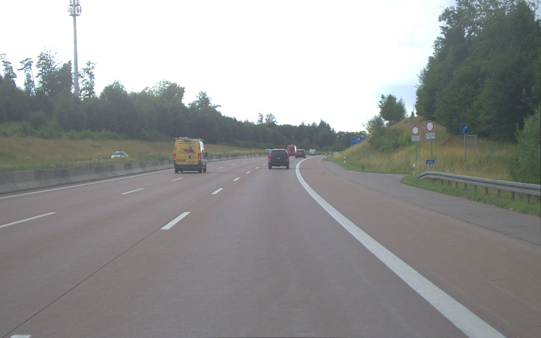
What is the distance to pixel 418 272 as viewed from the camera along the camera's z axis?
12.7 m

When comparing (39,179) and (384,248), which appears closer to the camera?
(384,248)

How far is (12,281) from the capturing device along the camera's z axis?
1159cm

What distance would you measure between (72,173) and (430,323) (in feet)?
136

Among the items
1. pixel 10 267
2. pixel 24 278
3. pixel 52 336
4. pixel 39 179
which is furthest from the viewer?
pixel 39 179

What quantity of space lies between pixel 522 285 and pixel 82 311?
525 cm

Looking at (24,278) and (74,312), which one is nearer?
(74,312)

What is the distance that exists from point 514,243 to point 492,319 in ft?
27.0

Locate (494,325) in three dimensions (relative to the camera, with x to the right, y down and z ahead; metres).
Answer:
(2.06, 1.45, 8.78)

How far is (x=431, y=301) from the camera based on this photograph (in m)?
10.2

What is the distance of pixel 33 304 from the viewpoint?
9946mm

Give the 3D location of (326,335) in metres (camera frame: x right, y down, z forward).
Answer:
(0.50, 1.46, 8.38)

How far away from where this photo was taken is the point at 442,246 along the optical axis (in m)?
16.5

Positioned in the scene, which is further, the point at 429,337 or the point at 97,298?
the point at 97,298

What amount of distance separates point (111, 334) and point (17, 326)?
888mm

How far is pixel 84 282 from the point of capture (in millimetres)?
11625

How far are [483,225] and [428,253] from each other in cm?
664

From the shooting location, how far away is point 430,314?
9423 millimetres

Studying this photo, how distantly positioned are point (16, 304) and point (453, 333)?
4.45 m

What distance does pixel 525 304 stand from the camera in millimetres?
10095

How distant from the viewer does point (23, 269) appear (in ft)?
42.1

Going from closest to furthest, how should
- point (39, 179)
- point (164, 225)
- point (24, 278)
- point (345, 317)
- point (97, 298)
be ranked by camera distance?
point (345, 317) < point (97, 298) < point (24, 278) < point (164, 225) < point (39, 179)

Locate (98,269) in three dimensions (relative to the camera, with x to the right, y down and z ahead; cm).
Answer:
(-226, 138, 1282)
